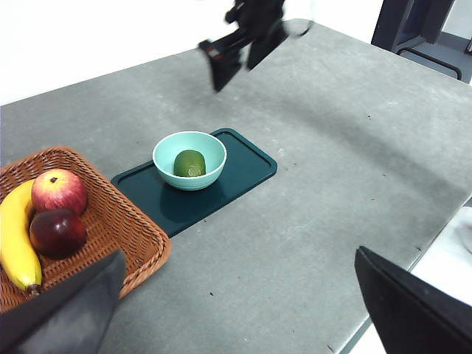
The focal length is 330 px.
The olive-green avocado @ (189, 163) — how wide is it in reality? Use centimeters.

Approx. 5.0 centimeters.

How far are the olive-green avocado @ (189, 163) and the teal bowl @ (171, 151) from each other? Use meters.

Approx. 0.048 meters.

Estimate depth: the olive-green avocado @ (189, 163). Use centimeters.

Approx. 55.2 centimeters.

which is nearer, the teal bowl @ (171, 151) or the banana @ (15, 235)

The banana.

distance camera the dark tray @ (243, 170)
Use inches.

Approx. 24.0 inches.

